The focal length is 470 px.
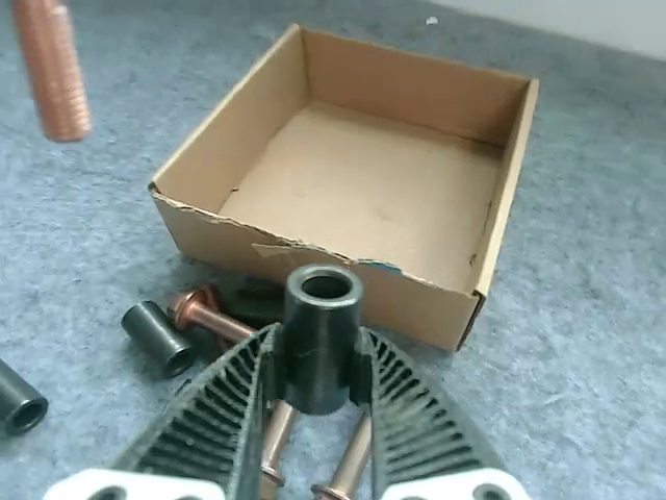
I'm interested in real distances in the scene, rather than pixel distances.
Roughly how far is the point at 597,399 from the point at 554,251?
8.2cm

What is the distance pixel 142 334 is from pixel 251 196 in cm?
10.4

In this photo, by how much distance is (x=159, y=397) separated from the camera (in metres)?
0.209

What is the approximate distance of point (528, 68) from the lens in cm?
36.2

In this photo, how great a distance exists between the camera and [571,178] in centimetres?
29.2

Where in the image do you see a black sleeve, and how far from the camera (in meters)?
[319,335], 0.107 meters

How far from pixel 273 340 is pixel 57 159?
259mm

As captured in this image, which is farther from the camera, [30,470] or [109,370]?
[109,370]

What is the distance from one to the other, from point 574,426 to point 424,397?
142mm

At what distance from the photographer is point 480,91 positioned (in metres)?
0.281

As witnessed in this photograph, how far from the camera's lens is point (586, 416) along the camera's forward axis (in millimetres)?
205

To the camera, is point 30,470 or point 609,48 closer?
point 30,470

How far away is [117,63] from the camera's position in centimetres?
36.6

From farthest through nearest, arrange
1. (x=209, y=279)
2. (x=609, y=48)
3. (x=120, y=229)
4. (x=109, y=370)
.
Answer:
1. (x=609, y=48)
2. (x=120, y=229)
3. (x=209, y=279)
4. (x=109, y=370)

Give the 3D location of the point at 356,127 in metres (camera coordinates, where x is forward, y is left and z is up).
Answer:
(0.316, -0.008, 0.083)

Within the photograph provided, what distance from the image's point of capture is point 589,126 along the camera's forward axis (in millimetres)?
322

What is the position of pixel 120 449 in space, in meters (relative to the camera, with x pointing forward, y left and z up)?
(0.195, 0.093, -0.082)

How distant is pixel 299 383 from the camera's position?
115mm
